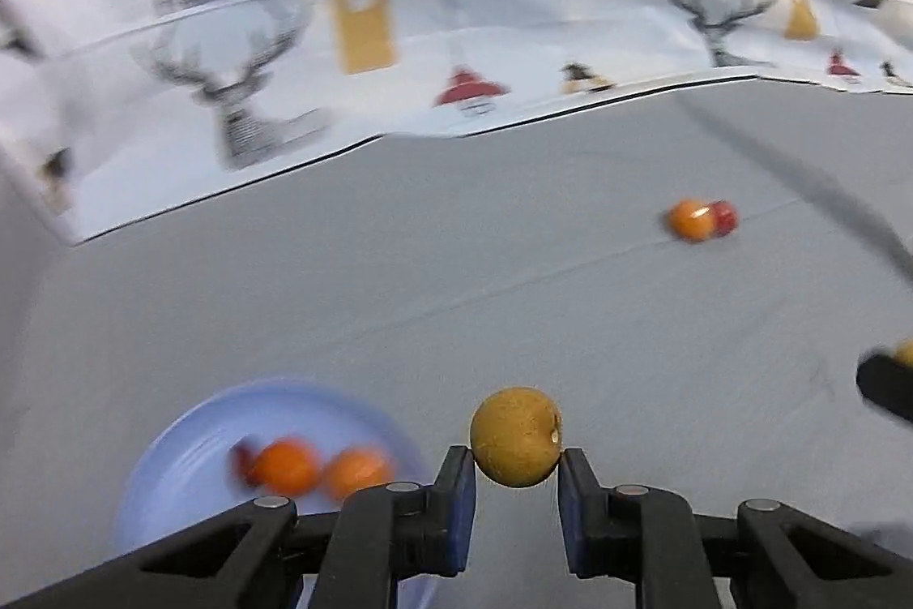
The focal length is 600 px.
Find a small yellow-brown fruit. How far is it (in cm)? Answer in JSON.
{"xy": [515, 436], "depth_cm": 14.3}
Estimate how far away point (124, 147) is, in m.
0.499
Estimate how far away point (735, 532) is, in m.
0.093
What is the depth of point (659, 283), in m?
0.475
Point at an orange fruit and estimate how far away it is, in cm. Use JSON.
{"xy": [688, 219], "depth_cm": 50.6}
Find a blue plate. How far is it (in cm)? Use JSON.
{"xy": [189, 424], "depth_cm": 33.3}
